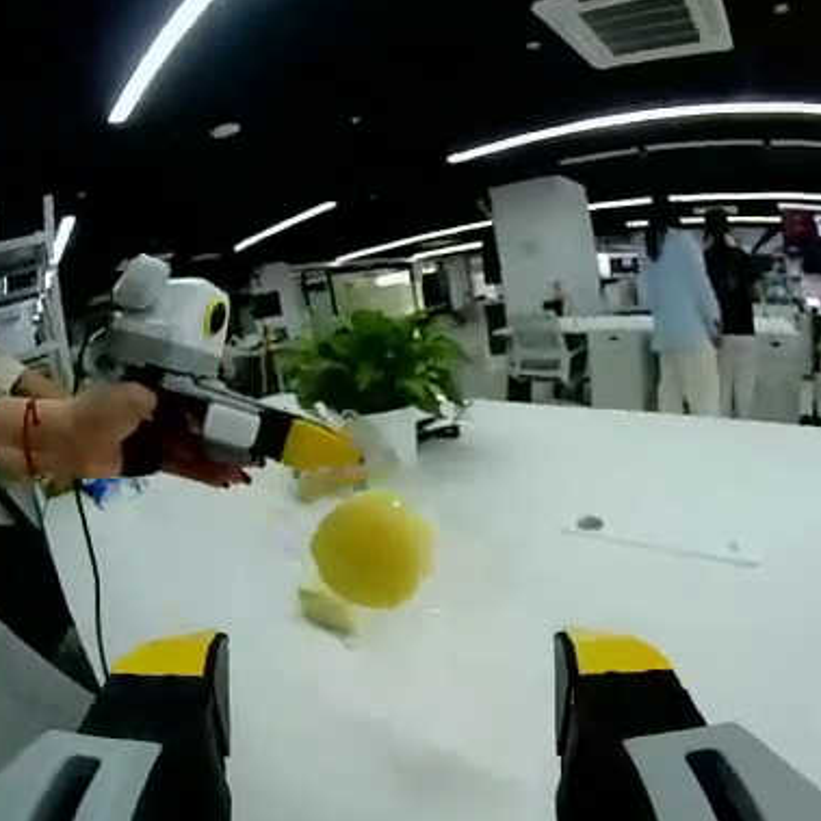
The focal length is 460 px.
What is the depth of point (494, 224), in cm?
514.4
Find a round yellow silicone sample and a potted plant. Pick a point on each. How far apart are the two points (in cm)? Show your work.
Round yellow silicone sample: pixel (371, 546), depth ≈ 27.6 cm
Potted plant: pixel (378, 367), depth ≈ 81.6 cm
Difference in the image plane ≈ 19.2 cm
Depth difference = 81.6 - 27.6 = 54.0 cm
Distance = sqrt(difference in the image plane^2 + depth difference^2) = sqrt(19.2^2 + 54.0^2) = 57.3 cm
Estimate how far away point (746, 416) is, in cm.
224.8
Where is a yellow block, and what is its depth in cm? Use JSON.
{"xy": [330, 607], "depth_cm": 46.9}
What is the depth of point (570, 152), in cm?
435.8
